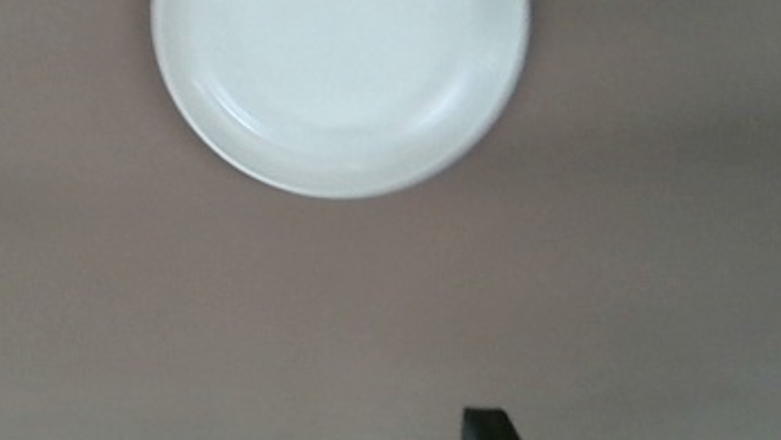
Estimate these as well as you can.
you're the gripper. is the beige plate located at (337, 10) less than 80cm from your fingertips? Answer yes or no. Yes
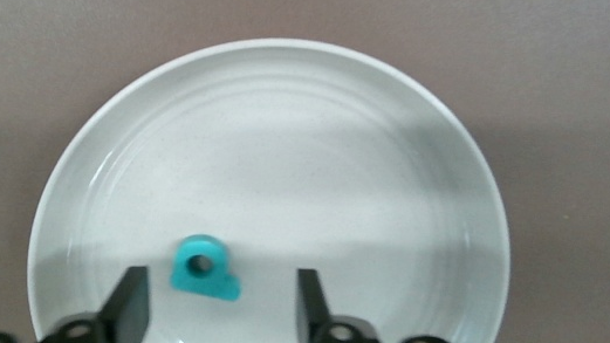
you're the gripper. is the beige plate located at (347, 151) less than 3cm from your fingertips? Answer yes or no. No
